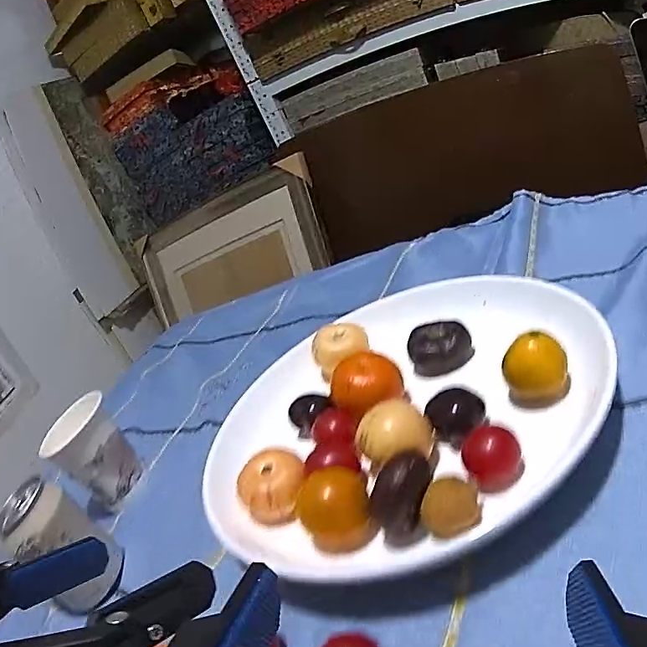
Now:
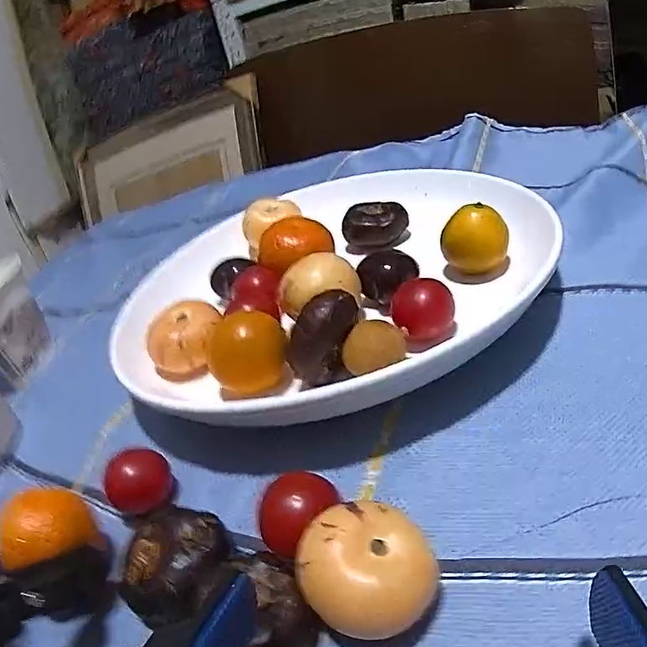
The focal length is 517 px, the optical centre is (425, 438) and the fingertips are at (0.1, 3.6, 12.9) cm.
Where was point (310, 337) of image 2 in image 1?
[389, 500]
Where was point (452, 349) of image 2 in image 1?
[522, 501]
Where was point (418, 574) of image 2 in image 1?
out of view
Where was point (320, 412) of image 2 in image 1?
[404, 571]
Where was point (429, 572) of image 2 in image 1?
out of view
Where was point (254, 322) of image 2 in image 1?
[337, 481]
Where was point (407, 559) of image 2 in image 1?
out of view
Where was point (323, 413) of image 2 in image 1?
[407, 571]
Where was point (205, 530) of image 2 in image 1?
out of view
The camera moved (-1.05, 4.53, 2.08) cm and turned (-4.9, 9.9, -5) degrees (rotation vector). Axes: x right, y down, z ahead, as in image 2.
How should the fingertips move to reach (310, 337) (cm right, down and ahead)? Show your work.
Same point in image 1: (389, 500)
Lens distortion: small
With the camera's turn undone = (389, 500) rotated by (4.9, -9.9, 5) degrees = (294, 449)
Parallax in y = 449 - 337 = 112 px
Pixels from centre = 449 - 438 = 11 px
Depth = (focal length * move down - pixels from centre * move ahead) / parallax = (517 * 4.53 - 11 * 2.08) / 112 = (2342.01 - 22.88) / 112 = 2319.13 / 112 = 20.7 cm
Right of the camera: about -4.8 cm
Down from the camera: about -4.2 cm
Offset = (right, down, depth) - fingertips = (-4.8, -4.2, 20.7) - (0.1, 3.6, 12.9) = (-4.9, -7.8, 7.8) cm
Between the fingers? no
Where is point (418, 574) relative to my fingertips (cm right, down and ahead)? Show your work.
Same point in image 1: out of view, so can't triangulate
Depth: about 13.9 cm
Right of the camera = (x - centre x) * depth / focal length = (418 - 425) * 13.9 / 517 = -0.2 cm
Down from the camera = (y - centre y) * depth / focal length = (574 - 438) * 13.9 / 517 = 3.7 cm
Offset = (right, down, depth) - fingertips = (-0.2, 3.7, 13.9) - (0.1, 3.6, 12.9) = (-0.3, 0.1, 1.0) cm
Between the fingers? maybe
